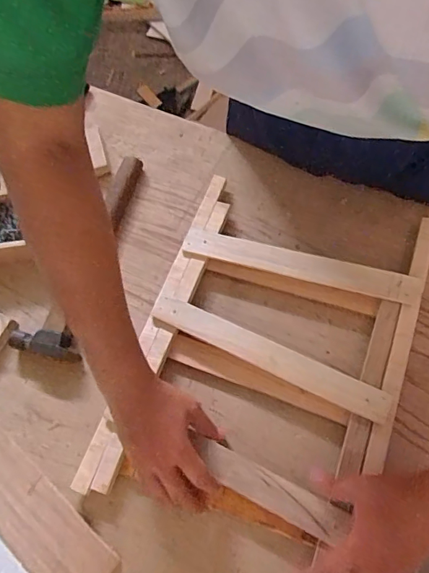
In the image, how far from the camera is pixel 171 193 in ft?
2.16

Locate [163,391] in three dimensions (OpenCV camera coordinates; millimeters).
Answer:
(-51, 107, 455)

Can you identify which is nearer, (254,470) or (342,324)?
(254,470)

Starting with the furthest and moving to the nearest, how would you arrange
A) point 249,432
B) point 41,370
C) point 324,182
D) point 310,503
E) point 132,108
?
point 132,108
point 324,182
point 41,370
point 249,432
point 310,503

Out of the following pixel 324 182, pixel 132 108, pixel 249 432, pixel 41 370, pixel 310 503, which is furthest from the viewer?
pixel 132 108

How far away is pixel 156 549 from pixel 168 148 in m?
0.54

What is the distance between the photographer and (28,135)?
1.218 feet

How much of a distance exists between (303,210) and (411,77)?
337 millimetres

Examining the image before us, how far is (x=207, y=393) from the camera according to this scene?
1.754ft

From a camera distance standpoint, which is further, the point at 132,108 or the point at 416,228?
the point at 132,108

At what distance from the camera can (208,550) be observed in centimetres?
46.7

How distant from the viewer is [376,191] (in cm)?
60.9

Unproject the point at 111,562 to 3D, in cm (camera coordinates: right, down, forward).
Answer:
(-10.8, 29.1, 47.4)

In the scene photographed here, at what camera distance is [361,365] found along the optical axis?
1.664 ft

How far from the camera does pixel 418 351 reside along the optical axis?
521 millimetres

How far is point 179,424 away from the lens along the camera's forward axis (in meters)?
0.45

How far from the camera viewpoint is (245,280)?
1.909ft

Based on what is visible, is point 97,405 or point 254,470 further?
point 97,405

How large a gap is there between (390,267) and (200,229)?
25.7 centimetres

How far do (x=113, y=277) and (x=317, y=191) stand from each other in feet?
1.09

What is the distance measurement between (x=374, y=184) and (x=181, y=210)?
273mm

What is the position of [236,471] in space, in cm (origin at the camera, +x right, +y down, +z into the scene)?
(2.4, 19.8, 47.5)

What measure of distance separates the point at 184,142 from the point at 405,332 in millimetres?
424
